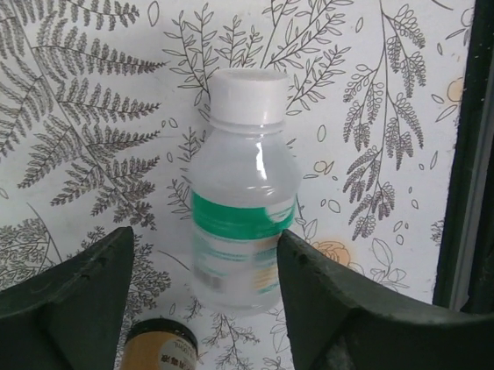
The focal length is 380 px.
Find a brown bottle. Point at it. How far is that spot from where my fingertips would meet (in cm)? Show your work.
Where the fingertips would meet: at (203, 237), depth ≈ 14.9 cm
Brown bottle: at (159, 359), depth ≈ 19.9 cm
Ahead = object depth − fingertip depth = 19.9 − 14.9 = 5.0 cm
Right of the fingertips ≈ -2.4 cm
Down from the fingertips ≈ 7.1 cm
Straight-line distance = √(ahead² + right² + down²) = √(5.0² + (-2.4)² + 7.1²) = 9.0 cm
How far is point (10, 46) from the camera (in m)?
0.160
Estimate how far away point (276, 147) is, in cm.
14.4
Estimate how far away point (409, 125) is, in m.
0.172
